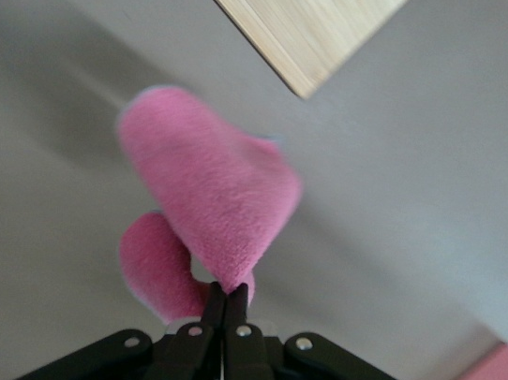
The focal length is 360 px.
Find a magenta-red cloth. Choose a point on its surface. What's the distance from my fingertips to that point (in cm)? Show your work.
Where the fingertips would meet: at (228, 317), depth ≈ 16.4 cm
Magenta-red cloth: at (222, 182), depth ≈ 15.7 cm
Forward = object depth − fingertip depth = 15.7 − 16.4 = -0.7 cm
Right of the fingertips ≈ -0.2 cm
Down from the fingertips ≈ -6.1 cm
Straight-line distance = √(forward² + right² + down²) = √((-0.7)² + (-0.2)² + (-6.1)²) = 6.1 cm
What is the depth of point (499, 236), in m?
0.635
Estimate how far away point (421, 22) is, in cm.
41.5
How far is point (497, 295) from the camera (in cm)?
72.2
